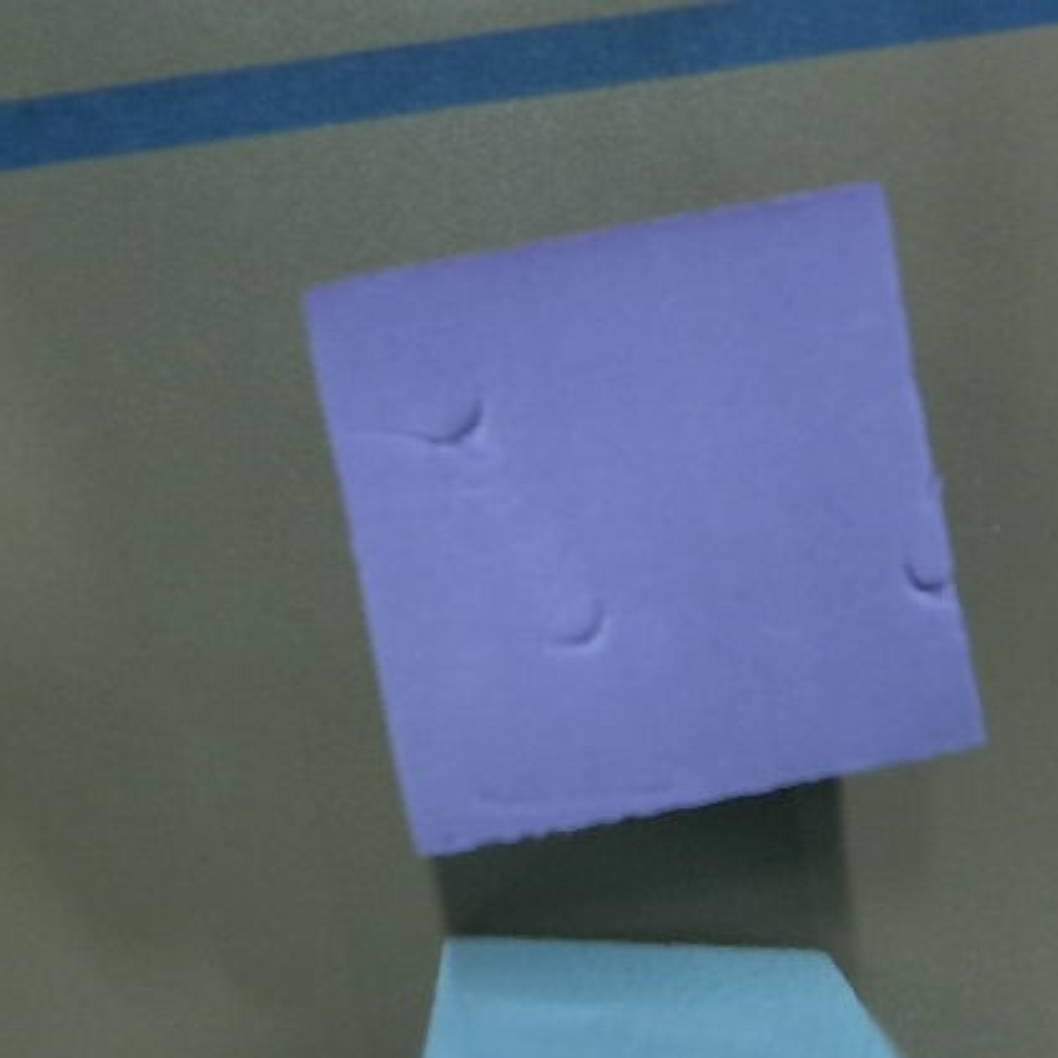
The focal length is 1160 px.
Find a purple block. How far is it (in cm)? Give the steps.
Position in the image: (643, 497)
Opposite edges: (360, 573), (931, 463)
Size in the image = sqrt((931 - 360)**2 + (573 - 463)**2) = 581 px
True size ~ 6.0 cm
Distance = focal length * true size / size in the image = 1160 * 6.0 / 581 = 12.0 cm
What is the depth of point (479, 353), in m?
0.119
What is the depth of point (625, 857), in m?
0.183
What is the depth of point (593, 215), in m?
0.177
